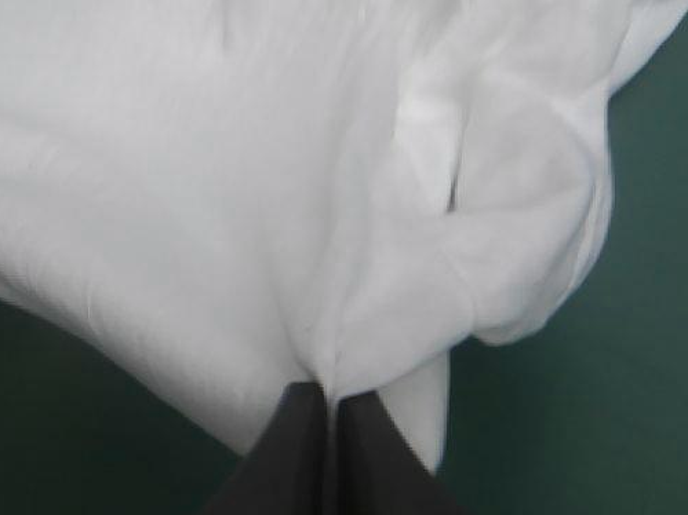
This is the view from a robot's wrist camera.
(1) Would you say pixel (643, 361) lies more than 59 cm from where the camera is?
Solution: No.
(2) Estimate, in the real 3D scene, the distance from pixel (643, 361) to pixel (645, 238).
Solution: 4.2 cm.
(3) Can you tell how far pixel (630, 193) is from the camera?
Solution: 24.2 cm.
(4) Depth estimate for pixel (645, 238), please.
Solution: 24.1 cm.
